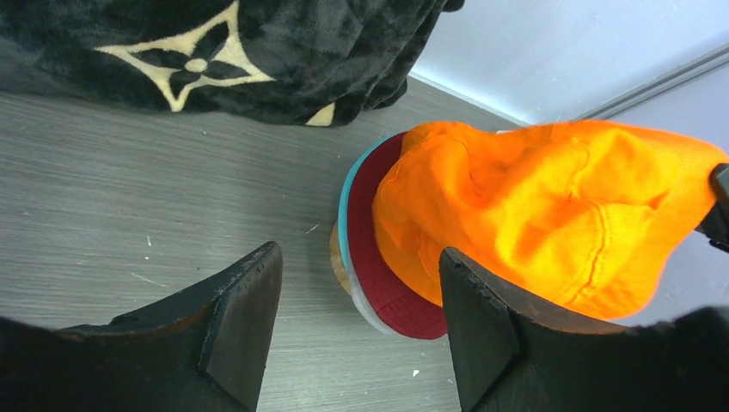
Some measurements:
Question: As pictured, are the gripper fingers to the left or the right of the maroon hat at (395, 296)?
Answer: Left

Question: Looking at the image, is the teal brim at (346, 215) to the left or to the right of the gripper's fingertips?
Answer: Left

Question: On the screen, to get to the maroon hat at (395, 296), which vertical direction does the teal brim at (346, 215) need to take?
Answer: Down

